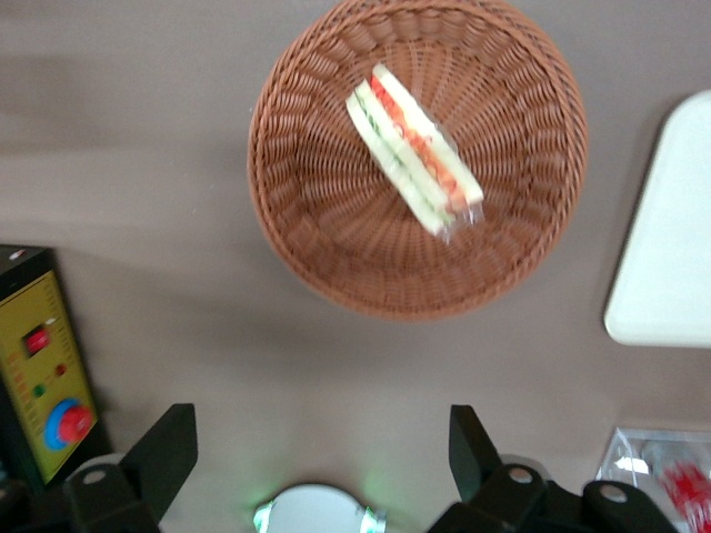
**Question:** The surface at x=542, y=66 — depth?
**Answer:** approximately 32.9 centimetres

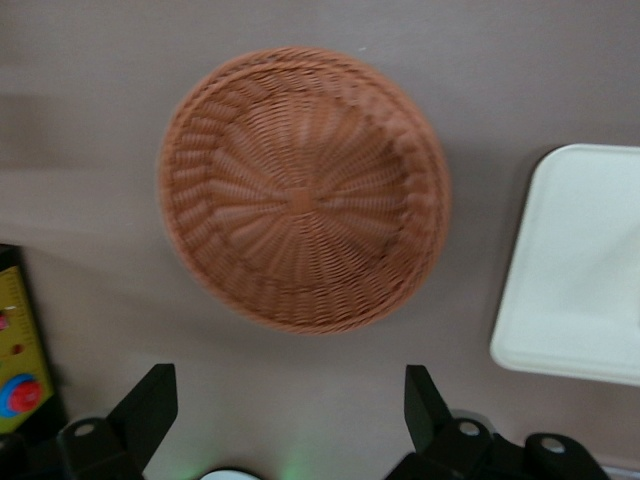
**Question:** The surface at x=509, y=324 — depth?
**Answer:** approximately 45.4 centimetres

